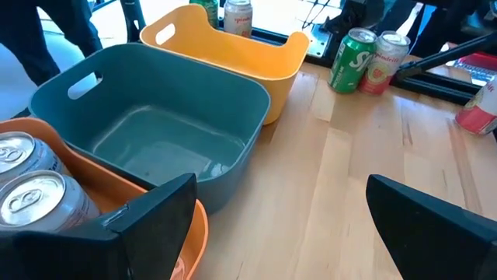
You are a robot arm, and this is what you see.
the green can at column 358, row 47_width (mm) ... 62
